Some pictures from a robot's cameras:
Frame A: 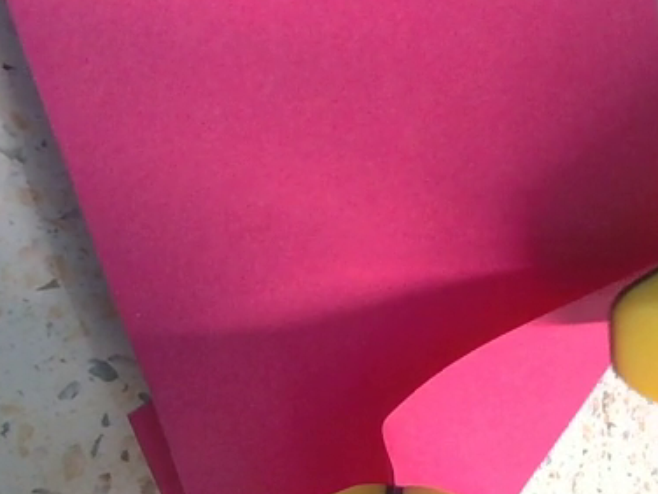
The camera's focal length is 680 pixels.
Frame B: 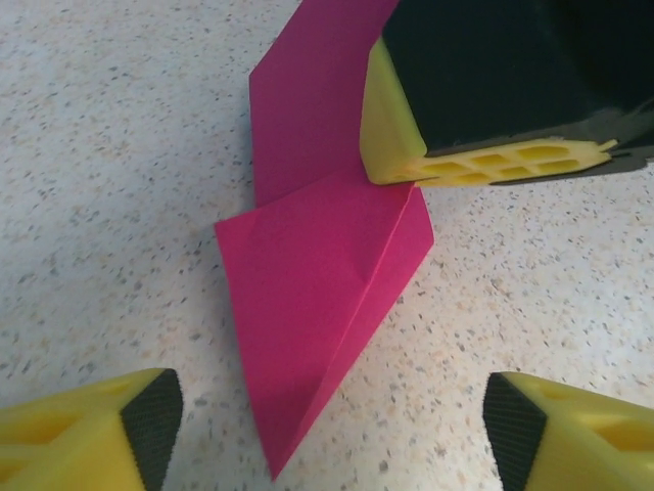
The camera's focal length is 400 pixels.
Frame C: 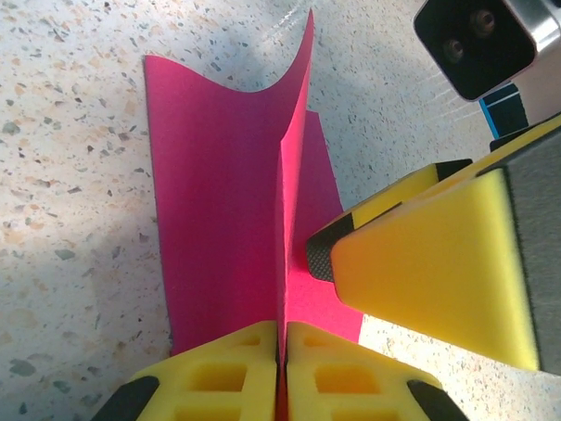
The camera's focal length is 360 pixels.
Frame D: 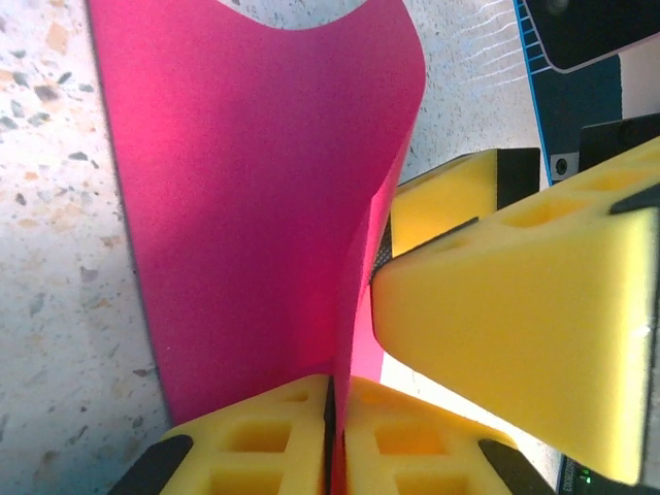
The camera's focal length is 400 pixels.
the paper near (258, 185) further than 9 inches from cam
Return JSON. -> {"answer": false}
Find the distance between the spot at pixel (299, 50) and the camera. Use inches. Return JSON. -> {"answer_in": 4.9}
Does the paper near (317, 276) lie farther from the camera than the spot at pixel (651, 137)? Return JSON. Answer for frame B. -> {"answer": true}
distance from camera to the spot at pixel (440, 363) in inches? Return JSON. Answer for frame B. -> {"answer_in": 6.9}
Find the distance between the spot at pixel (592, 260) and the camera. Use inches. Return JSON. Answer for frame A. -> {"answer_in": 4.6}
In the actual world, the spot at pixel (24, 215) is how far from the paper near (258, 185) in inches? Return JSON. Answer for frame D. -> {"answer_in": 2.0}
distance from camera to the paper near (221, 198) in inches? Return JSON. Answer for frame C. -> {"answer_in": 5.1}
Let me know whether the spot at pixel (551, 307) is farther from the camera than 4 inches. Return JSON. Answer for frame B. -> {"answer": true}
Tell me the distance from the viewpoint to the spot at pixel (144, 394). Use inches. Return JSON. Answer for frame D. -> {"answer_in": 3.0}
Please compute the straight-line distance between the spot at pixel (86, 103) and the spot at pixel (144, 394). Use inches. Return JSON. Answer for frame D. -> {"answer_in": 2.2}
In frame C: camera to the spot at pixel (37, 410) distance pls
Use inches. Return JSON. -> {"answer_in": 3.0}
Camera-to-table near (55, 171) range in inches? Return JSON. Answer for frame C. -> {"answer_in": 3.7}
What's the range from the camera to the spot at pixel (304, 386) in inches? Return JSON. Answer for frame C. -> {"answer_in": 2.4}
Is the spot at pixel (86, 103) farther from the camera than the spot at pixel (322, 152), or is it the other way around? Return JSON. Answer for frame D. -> {"answer": "spot at pixel (322, 152)"}
